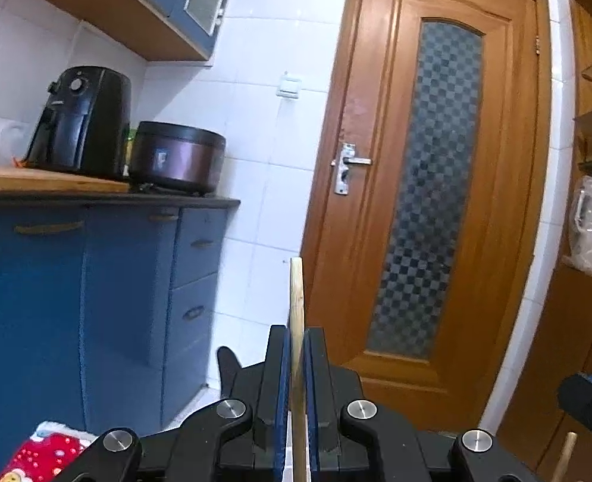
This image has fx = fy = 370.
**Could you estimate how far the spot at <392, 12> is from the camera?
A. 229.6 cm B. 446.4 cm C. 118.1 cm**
C

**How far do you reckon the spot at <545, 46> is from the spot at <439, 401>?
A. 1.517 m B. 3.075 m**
A

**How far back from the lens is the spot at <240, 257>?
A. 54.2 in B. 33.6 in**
A

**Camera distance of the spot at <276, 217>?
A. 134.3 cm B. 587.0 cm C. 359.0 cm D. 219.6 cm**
A

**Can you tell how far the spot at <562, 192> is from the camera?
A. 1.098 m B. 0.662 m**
A

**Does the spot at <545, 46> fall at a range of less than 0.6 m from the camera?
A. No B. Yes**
A

